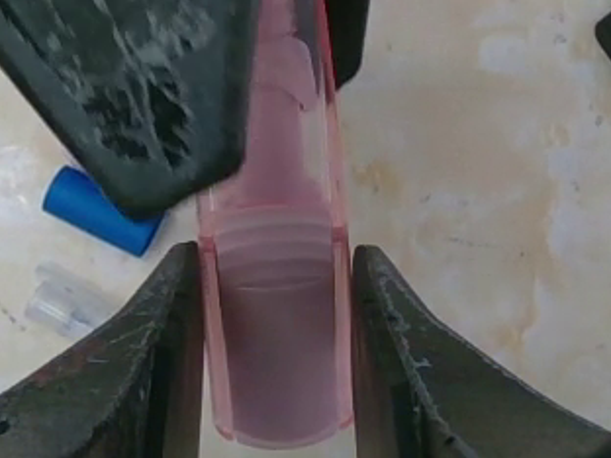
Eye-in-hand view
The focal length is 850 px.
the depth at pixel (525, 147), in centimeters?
Estimated at 25.9 cm.

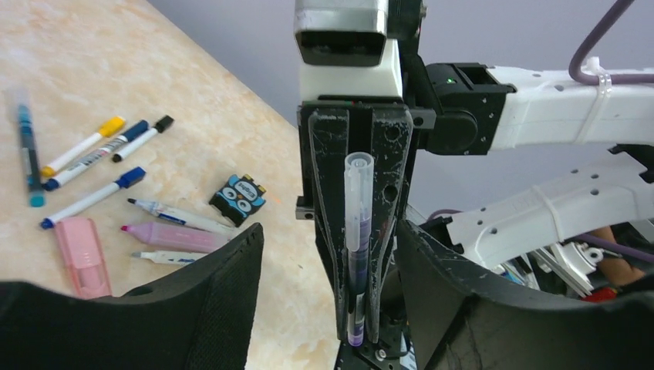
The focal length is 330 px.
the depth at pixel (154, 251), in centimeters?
Estimated at 32.0 cm.

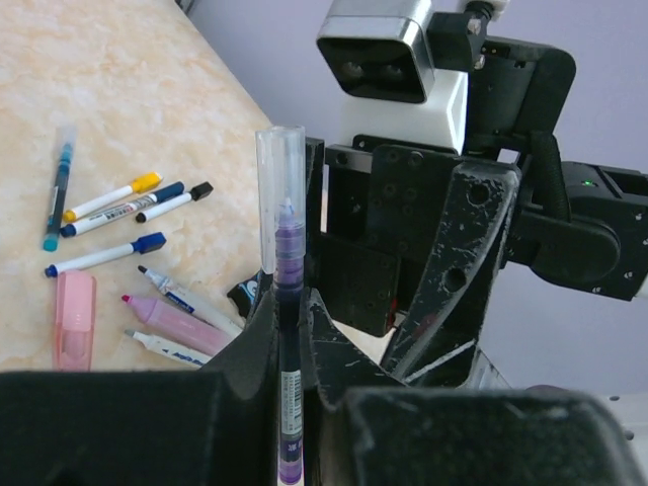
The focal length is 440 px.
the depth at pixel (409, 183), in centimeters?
Estimated at 19.2 cm.

